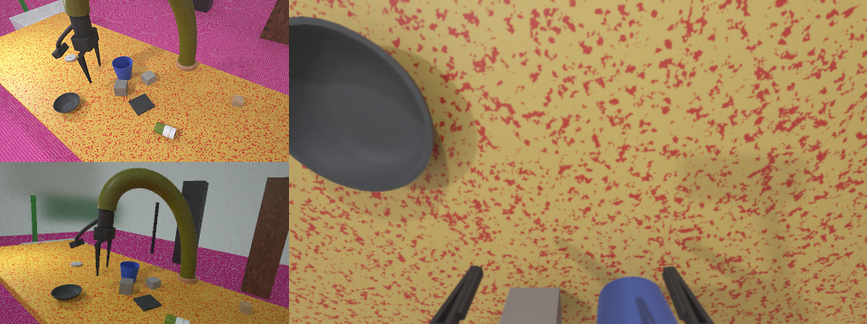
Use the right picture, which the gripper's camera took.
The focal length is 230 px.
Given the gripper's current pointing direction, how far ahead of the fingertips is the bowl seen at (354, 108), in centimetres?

5.1cm.

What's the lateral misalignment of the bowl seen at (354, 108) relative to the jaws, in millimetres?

Left 128mm.

